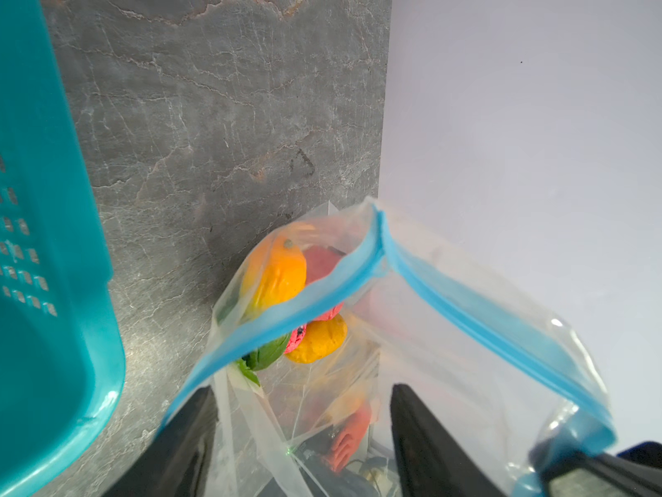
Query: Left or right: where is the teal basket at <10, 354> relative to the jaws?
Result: left
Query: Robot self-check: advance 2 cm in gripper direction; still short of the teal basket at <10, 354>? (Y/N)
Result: Y
